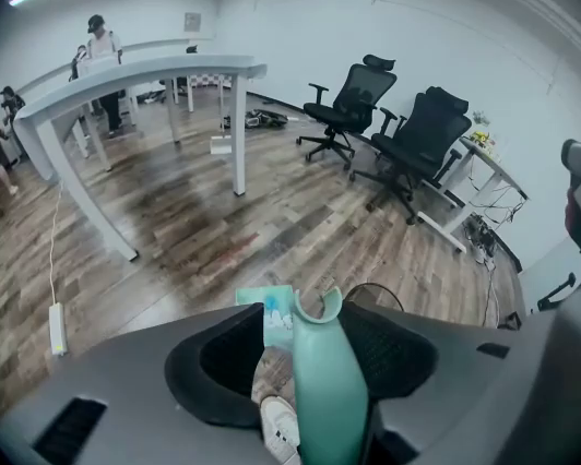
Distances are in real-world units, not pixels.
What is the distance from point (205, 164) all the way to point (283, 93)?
2.658 metres

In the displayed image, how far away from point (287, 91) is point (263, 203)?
2.931m

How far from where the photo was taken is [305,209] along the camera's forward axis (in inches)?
40.82

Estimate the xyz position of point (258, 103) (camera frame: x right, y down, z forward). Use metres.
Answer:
(-0.661, -2.488, 2.650)

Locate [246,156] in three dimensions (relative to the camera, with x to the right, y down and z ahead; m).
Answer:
(-0.389, -0.653, 1.326)

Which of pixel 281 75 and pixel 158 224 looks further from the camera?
pixel 281 75

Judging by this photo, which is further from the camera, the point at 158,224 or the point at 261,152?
the point at 261,152

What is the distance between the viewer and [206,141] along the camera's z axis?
142.5cm

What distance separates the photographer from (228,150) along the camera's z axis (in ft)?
4.440

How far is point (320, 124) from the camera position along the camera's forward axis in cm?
228.9

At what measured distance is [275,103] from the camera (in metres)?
2.842

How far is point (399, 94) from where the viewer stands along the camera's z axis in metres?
1.490

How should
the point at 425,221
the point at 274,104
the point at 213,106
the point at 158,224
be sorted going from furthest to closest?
the point at 274,104, the point at 213,106, the point at 425,221, the point at 158,224

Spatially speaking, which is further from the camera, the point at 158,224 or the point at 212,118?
the point at 212,118

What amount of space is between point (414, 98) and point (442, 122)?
1.012 metres

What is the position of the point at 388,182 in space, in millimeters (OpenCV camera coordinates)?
(792, -401, 1172)

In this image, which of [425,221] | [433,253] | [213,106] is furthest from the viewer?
[213,106]

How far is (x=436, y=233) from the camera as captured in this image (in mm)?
1144

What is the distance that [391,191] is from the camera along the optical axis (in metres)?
1.389

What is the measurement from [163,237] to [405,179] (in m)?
2.331

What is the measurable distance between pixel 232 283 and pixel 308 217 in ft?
1.867

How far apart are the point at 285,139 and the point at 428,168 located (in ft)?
4.734

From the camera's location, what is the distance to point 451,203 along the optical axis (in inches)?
61.23
